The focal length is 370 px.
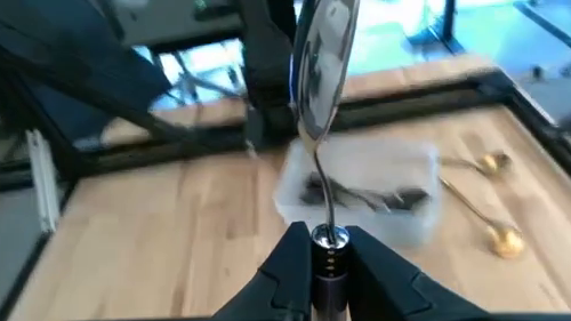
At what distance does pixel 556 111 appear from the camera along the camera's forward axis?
180.5cm

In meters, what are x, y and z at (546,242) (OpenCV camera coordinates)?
(0.291, 0.091, 0.394)

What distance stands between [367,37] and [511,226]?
254.4 cm

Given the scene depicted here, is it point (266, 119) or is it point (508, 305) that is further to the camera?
point (266, 119)

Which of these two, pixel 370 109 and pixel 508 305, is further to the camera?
pixel 370 109

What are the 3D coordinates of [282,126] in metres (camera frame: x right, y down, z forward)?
(-0.004, -0.054, 0.598)

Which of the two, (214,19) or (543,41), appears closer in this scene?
(214,19)

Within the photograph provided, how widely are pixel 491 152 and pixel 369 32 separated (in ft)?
8.119

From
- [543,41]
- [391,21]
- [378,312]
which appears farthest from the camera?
[391,21]

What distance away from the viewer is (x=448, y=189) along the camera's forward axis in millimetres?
479

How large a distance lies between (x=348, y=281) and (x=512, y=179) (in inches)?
18.60

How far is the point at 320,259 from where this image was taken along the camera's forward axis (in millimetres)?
90

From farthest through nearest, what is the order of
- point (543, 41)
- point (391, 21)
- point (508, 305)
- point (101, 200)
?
point (391, 21)
point (543, 41)
point (101, 200)
point (508, 305)

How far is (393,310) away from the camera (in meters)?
0.061

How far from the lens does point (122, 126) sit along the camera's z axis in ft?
2.413

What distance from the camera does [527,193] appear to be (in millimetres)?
448

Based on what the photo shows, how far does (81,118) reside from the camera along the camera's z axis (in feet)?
2.160

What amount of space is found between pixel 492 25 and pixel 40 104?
9.232 feet

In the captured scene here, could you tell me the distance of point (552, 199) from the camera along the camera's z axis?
0.434 m

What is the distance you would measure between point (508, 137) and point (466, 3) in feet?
9.342

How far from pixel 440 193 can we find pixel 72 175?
0.586 meters

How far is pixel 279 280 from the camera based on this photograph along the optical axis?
0.069 metres

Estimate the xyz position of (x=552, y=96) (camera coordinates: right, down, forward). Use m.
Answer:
(1.404, -0.337, 1.894)
